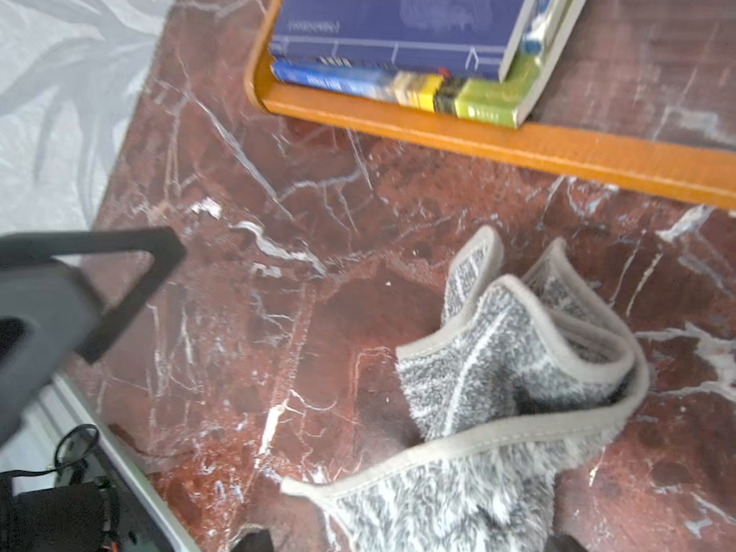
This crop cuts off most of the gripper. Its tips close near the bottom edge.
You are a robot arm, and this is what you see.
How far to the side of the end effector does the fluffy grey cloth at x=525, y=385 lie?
4.3 cm to the right.
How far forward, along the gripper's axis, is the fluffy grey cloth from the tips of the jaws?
~5.4 cm.
